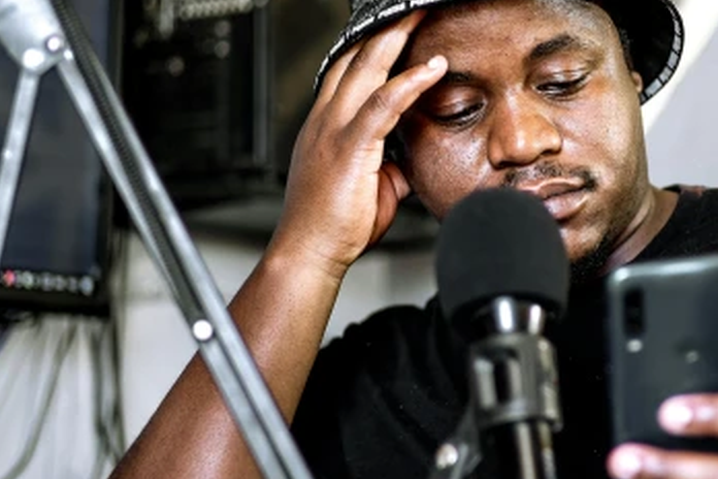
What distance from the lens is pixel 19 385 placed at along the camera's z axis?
6.97ft

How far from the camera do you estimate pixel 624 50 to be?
1448 millimetres

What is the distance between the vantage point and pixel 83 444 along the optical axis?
2.21 m

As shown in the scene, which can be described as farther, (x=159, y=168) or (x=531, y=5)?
(x=159, y=168)

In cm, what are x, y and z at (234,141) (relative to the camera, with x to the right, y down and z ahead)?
(-16, -13, 218)

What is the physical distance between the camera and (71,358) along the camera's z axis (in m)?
2.20

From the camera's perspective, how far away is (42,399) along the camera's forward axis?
7.06 feet

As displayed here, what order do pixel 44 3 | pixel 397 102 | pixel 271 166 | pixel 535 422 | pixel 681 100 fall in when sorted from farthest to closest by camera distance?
pixel 681 100 → pixel 271 166 → pixel 397 102 → pixel 44 3 → pixel 535 422

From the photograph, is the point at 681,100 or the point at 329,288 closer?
the point at 329,288

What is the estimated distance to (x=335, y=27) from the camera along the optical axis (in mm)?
2310

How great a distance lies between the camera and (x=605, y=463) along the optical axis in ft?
4.25

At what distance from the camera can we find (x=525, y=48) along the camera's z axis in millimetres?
1337

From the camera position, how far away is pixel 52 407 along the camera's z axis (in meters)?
2.17

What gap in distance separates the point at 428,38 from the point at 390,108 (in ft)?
0.29

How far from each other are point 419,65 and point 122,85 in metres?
0.91

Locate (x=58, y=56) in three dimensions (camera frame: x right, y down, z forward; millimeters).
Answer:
(-158, -97, 881)

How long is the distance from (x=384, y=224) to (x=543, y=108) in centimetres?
16

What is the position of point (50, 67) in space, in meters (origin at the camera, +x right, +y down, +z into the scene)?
(-0.16, -0.09, 0.89)

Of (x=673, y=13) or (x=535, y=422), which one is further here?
(x=673, y=13)

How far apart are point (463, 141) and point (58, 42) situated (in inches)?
21.0

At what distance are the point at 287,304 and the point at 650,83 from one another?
45 centimetres

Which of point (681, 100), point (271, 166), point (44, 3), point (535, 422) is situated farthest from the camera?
point (681, 100)

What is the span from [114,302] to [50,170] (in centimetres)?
35
